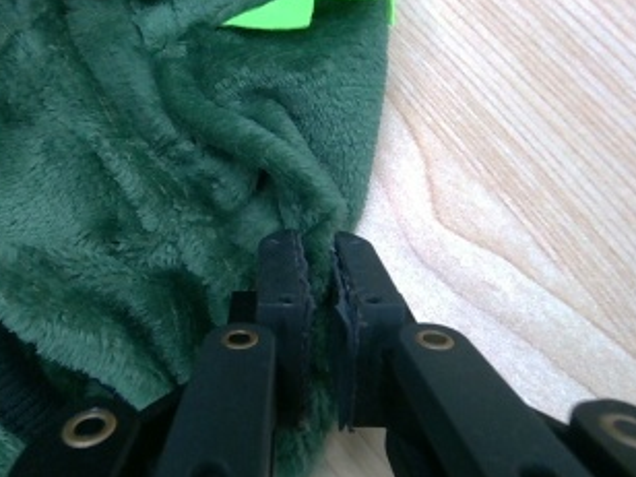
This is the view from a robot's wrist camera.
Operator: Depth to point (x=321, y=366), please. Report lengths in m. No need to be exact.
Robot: 0.09 m
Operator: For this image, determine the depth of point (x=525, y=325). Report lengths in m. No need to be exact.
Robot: 0.11 m
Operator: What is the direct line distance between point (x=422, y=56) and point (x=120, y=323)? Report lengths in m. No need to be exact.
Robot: 0.11 m
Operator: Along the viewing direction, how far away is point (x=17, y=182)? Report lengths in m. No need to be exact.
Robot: 0.09 m
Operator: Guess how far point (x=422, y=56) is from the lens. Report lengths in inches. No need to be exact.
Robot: 5 in
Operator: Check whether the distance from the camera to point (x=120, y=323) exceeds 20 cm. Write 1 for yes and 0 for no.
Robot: 0
